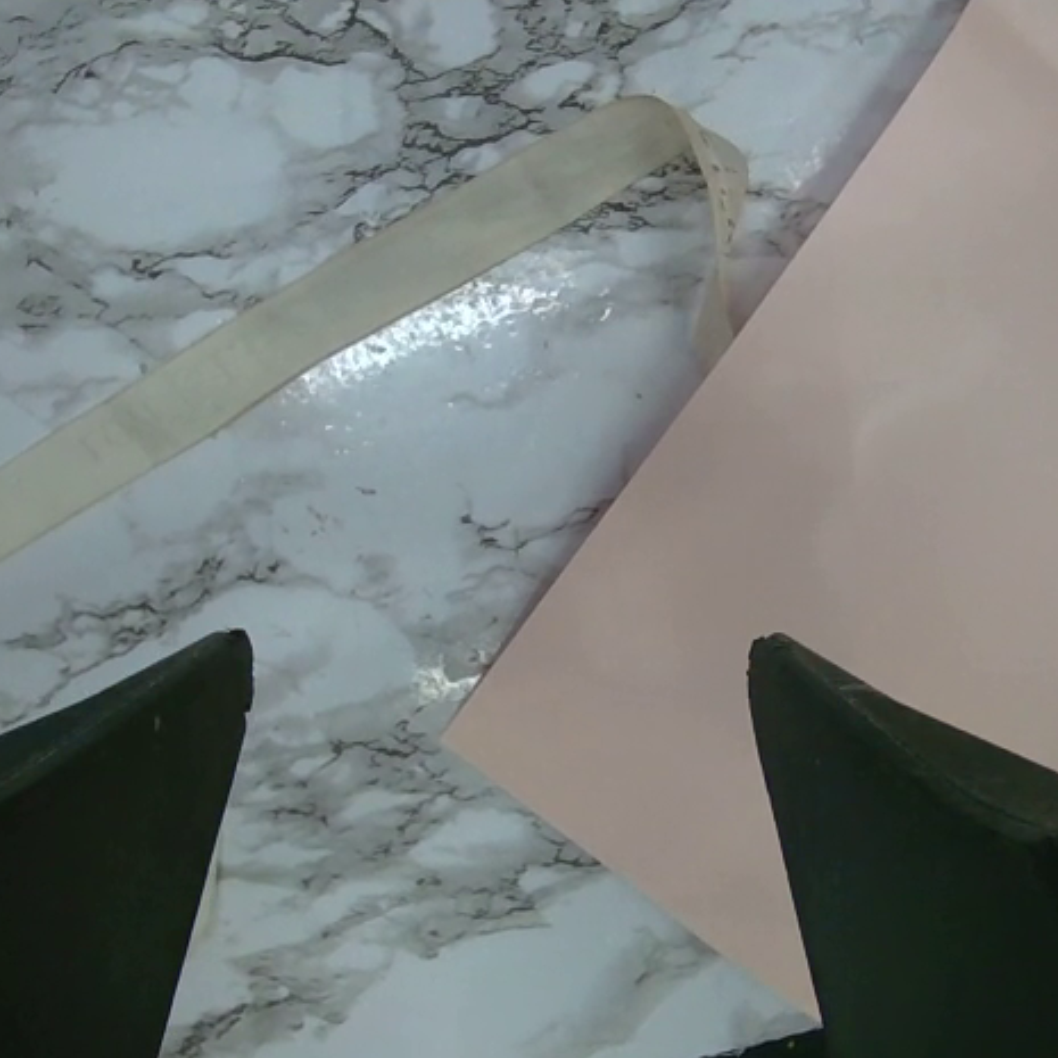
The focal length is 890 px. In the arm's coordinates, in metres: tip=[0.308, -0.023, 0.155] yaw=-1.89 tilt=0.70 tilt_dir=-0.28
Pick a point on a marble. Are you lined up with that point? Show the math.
Marble: at (55, 178)
Where the gripper would land, going straight down: (529, 525)
Gap right in the picture ≈ -0.144 m
Gap up in the picture ≈ 0.107 m
Picture right, in the arm's axes = (cos(yaw), sin(yaw)) = (cos(-1.89), sin(-1.89)) = (-0.314, -0.949)
Picture up, in the arm's axes = (-sin(yaw), cos(yaw)) = (0.949, -0.314)
Move = gap right × picture right + gap up × picture up = -0.144 × (-0.314, -0.949) + 0.107 × (0.949, -0.314) = (0.147, 0.103) m
Target = tip + move = (0.308, -0.023) + (0.147, 0.103) = (0.455, 0.080) m
Length of the move = √(0.147² + 0.103²) = 0.179 m
Lined up (within 0.02 m)? 0.179 ≥ 0.02, so no
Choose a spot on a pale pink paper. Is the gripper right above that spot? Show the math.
Pale pink paper: at (961, 467)
Where the gripper would land, going straight down: (529, 525)
Gap right in the picture ≈ 0.135 m
Gap up in the picture ≈ 0.018 m
Picture right, in the arm's axes = (cos(yaw), sin(yaw)) = (cos(-1.89), sin(-1.89)) = (-0.314, -0.949)
Picture up, in the arm's axes = (-sin(yaw), cos(yaw)) = (0.949, -0.314)
Move = gap right × picture right + gap up × picture up = 0.135 × (-0.314, -0.949) + 0.018 × (0.949, -0.314) = (-0.025, -0.134) m
Target = tip + move = (0.308, -0.023) + (-0.025, -0.134) = (0.283, -0.157) m
Length of the move = √((-0.025)² + (-0.134)²) = 0.136 m
Lined up (within 0.02 m)? 0.136 ≥ 0.02, so no
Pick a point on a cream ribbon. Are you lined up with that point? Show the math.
Cream ribbon: at (465, 233)
Where the gripper would land, going straight down: (529, 525)
Gap right in the picture ≈ -0.019 m
Gap up in the picture ≈ 0.090 m
Picture right, in the arm's axes = (cos(yaw), sin(yaw)) = (cos(-1.89), sin(-1.89)) = (-0.314, -0.949)
Picture up, in the arm's axes = (-sin(yaw), cos(yaw)) = (0.949, -0.314)
Move = gap right × picture right + gap up × picture up = -0.019 × (-0.314, -0.949) + 0.090 × (0.949, -0.314) = (0.091, -0.010) m
Target = tip + move = (0.308, -0.023) + (0.091, -0.010) = (0.399, -0.033) m
Length of the move = √(0.091² + (-0.010)²) = 0.092 m
Lined up (within 0.02 m)? 0.092 ≥ 0.02, so no
